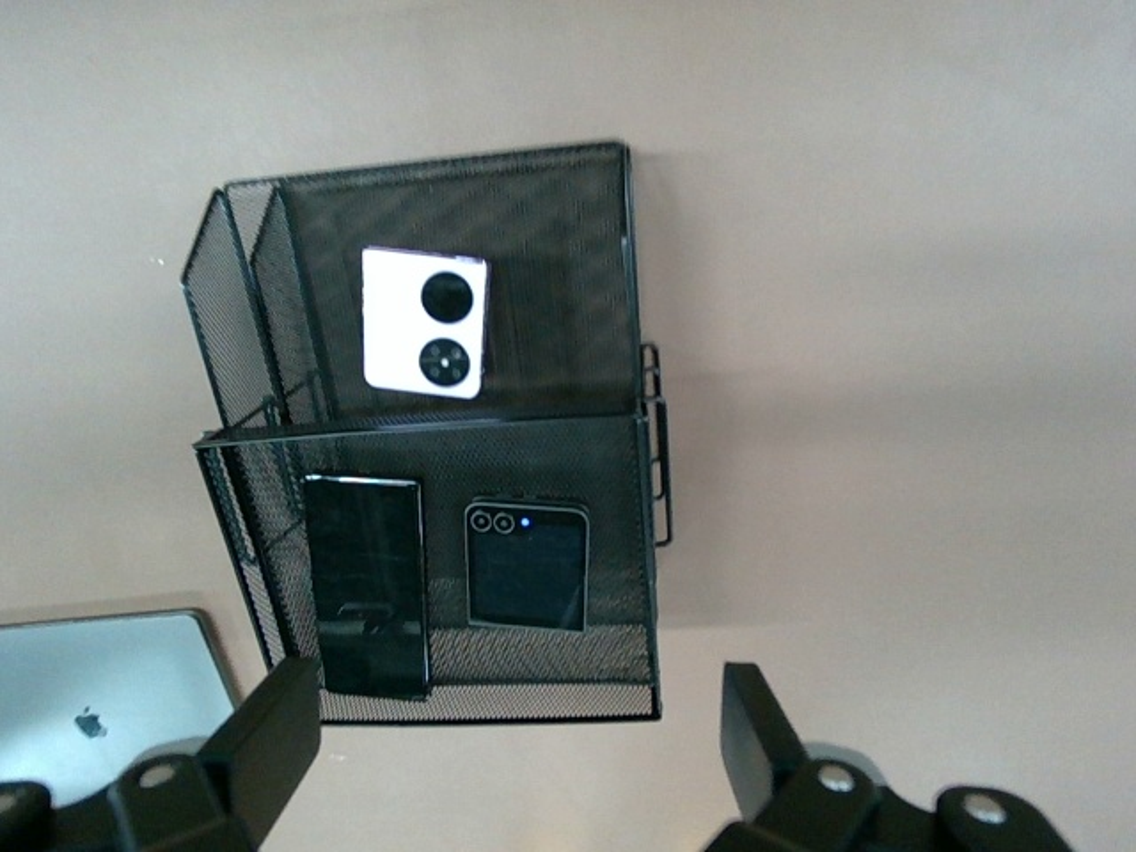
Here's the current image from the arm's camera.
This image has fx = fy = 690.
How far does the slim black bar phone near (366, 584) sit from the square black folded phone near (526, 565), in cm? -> 10.3 centimeters
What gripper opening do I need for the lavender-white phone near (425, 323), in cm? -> 7.5 centimeters
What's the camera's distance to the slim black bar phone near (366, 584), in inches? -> 16.6 inches
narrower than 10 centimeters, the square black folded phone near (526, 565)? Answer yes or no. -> yes
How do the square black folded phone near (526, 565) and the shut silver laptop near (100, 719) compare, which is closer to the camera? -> the square black folded phone
